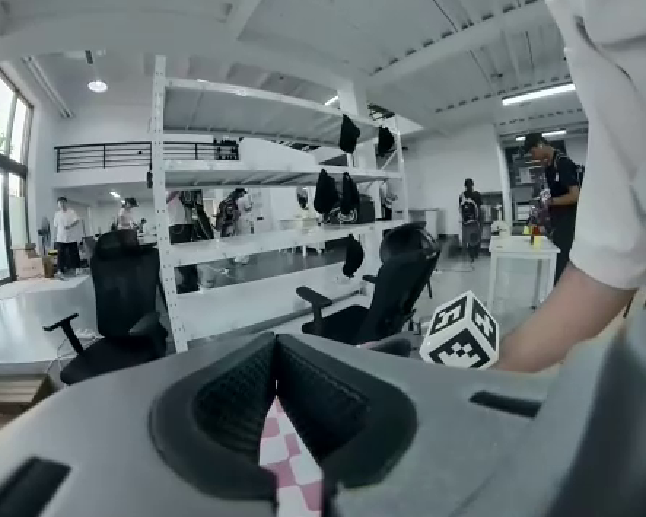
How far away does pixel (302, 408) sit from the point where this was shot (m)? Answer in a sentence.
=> Seen from the camera, pixel (302, 408) lies at a depth of 0.090 m.
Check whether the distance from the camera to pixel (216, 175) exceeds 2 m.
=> no
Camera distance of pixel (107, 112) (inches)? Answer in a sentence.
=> The range from the camera to pixel (107, 112) is 122.5 in.
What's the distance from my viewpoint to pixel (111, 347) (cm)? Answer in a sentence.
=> The camera sees pixel (111, 347) at a depth of 86.1 cm.
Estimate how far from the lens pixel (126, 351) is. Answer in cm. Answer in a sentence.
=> From the viewpoint of this photo, pixel (126, 351) is 86.0 cm away.
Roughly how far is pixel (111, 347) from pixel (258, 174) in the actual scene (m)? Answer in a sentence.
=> The real-world distance between pixel (111, 347) and pixel (258, 174) is approximately 1.351 m.
